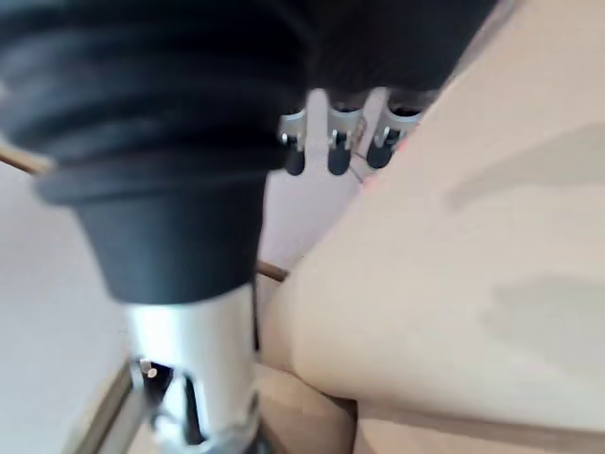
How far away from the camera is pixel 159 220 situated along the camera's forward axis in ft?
0.210

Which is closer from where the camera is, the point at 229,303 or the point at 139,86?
the point at 139,86

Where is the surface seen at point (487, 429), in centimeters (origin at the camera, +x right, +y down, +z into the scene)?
(9.9, 9.9, 14.5)

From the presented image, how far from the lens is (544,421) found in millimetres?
104

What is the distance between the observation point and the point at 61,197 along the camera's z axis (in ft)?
0.199

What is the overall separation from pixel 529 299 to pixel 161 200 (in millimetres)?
131

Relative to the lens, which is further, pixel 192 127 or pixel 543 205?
pixel 543 205

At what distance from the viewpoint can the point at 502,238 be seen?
0.368 ft

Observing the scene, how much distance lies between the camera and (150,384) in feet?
0.253

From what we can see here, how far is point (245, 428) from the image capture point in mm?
106

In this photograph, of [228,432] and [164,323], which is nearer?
[164,323]

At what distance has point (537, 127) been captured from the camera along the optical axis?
9.8cm

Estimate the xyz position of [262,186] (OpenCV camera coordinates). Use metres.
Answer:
(-0.008, -0.012, 0.069)

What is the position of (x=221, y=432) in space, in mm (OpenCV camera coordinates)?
(-25, 66, 96)

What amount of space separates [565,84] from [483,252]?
63 millimetres

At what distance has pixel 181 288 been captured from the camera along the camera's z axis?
0.221 feet

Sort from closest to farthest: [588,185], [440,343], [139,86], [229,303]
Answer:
1. [139,86]
2. [229,303]
3. [588,185]
4. [440,343]

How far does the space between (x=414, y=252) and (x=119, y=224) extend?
0.129 metres

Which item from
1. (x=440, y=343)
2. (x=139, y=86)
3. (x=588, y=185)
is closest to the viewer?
(x=139, y=86)

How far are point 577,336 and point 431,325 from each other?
0.051 meters

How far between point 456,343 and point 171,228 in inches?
5.02

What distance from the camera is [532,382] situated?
10.9 centimetres

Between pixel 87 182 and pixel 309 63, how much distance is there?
49 mm
